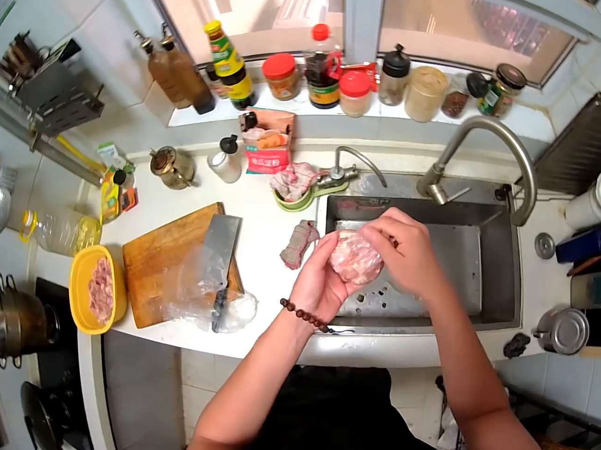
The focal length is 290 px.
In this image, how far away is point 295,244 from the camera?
0.715m

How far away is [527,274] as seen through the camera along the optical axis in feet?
2.024

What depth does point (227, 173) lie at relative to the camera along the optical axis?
2.535 ft

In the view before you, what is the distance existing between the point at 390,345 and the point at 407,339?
0.046 meters

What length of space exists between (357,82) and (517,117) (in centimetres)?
47.6

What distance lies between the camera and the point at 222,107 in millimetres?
718

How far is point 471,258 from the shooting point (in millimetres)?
863

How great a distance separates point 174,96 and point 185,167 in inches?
8.43

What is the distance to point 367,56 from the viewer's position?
0.600 metres

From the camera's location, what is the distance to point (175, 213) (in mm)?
882

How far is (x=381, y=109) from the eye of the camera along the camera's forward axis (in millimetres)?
640

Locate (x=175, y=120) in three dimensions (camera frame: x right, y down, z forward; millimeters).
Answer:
(-367, -295, 727)

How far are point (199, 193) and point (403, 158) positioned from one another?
0.610 m

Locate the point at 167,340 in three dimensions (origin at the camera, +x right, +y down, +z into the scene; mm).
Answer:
(-406, 326, 735)

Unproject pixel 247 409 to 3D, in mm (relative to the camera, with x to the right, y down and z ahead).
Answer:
(-80, 236, 314)

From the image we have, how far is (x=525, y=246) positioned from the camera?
0.632m

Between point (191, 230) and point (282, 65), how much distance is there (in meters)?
0.496
